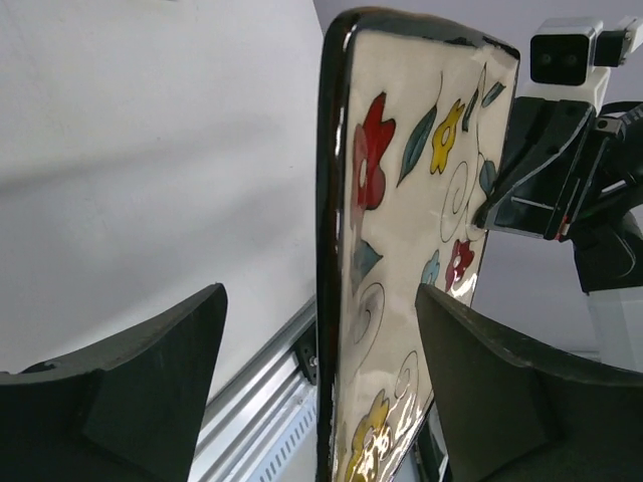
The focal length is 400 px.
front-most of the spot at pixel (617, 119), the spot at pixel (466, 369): spot at pixel (466, 369)
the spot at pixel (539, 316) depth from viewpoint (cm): 78.1
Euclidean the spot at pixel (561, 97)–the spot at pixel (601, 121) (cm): 3.4
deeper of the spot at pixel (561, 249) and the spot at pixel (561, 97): spot at pixel (561, 249)
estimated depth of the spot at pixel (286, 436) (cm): 49.9
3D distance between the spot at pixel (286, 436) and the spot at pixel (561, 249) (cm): 57.4
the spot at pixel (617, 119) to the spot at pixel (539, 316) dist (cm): 59.1
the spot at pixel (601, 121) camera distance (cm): 28.4
